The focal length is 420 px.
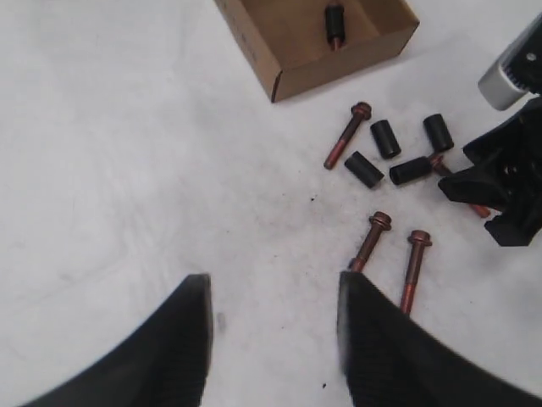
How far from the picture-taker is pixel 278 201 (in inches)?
14.05

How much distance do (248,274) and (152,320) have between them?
0.25m

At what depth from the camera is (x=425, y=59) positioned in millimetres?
418

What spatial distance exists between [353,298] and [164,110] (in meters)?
0.31

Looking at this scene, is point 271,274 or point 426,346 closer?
point 426,346

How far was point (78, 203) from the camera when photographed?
34.0 centimetres

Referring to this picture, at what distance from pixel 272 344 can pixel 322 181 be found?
140mm

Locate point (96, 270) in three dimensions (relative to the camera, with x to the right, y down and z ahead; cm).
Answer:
(-13.5, 6.5, 32.4)

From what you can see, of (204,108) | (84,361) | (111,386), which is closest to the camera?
(111,386)

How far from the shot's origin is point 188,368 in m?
0.09

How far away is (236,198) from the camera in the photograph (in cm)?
35.4

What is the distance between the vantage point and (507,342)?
336mm

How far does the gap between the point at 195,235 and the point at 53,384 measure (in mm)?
141

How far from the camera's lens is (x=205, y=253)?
1.105ft

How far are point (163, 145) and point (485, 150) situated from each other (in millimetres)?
256

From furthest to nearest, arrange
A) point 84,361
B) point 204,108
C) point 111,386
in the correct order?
point 204,108, point 84,361, point 111,386

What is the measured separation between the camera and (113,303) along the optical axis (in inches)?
12.51

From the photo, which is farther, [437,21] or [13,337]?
[437,21]

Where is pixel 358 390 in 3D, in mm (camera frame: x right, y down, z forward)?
(20, 48, 99)

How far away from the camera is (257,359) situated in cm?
31.5

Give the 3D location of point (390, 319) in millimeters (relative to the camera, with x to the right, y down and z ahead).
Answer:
(25, 28, 88)

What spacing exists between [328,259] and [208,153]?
0.450ft

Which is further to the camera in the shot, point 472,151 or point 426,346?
point 472,151
